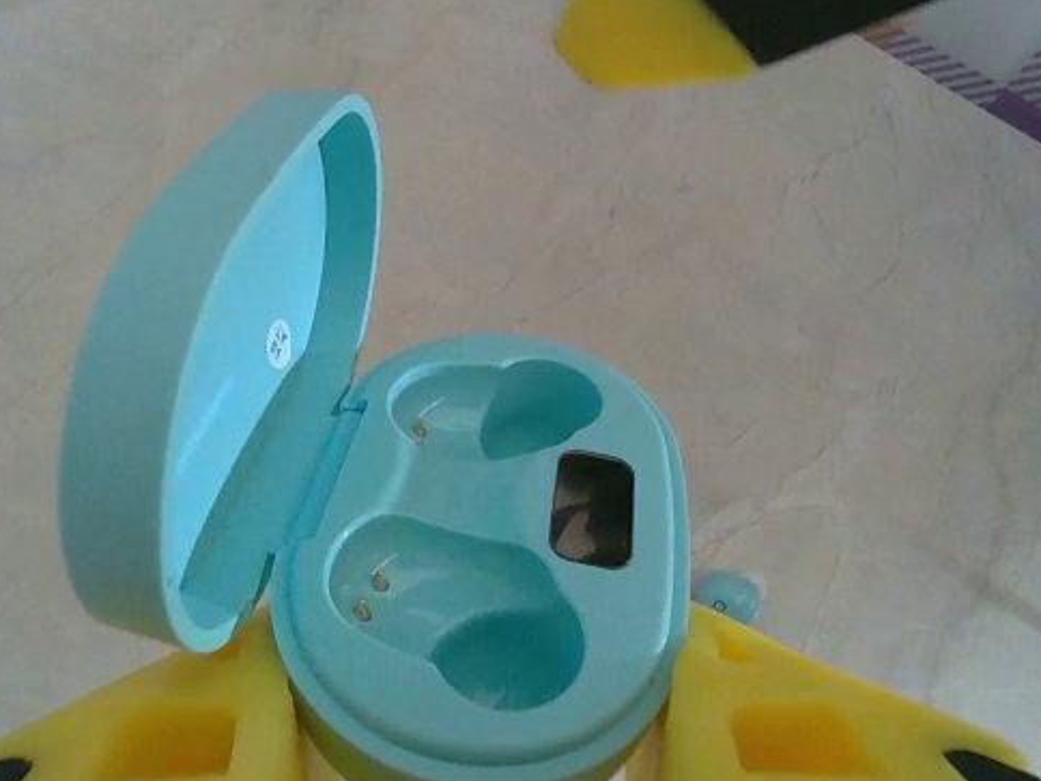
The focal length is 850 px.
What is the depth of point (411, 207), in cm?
37.0
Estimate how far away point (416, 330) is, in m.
0.33
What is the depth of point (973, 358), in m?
0.41
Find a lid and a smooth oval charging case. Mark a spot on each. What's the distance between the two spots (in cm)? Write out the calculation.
Lid: pixel (203, 472), depth ≈ 8.1 cm
Smooth oval charging case: pixel (461, 519), depth ≈ 8.5 cm
Gap in the image plane ≈ 2.5 cm
Depth gap = 8.5 − 8.1 = 0.4 cm
Distance = √(gap in the image plane² + depth gap²) = √(2.5² + 0.4²) = 2.5 cm
